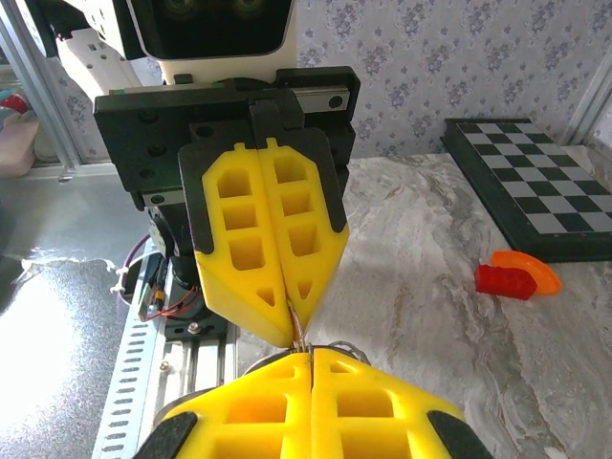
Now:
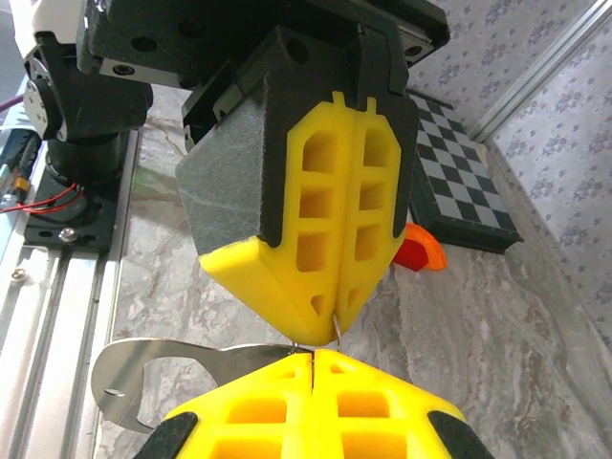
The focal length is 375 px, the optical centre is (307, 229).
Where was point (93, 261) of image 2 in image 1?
[215, 346]
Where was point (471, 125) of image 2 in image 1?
[562, 130]
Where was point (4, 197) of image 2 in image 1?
[149, 308]
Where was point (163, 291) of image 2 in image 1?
hidden
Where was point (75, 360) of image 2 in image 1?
hidden
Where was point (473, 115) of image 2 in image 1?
[559, 119]
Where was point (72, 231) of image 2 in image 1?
[196, 325]
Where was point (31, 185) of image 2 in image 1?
[165, 294]
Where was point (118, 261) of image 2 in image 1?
[234, 343]
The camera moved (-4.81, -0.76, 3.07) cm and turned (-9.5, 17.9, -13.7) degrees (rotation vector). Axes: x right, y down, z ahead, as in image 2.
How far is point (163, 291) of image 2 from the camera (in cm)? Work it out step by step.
Match in image 1: hidden, so can't triangulate
Depth by eye ≈ 35.7 cm
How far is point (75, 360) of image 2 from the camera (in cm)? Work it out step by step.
Match in image 1: hidden, so can't triangulate
Depth by eye ≈ 29.5 cm
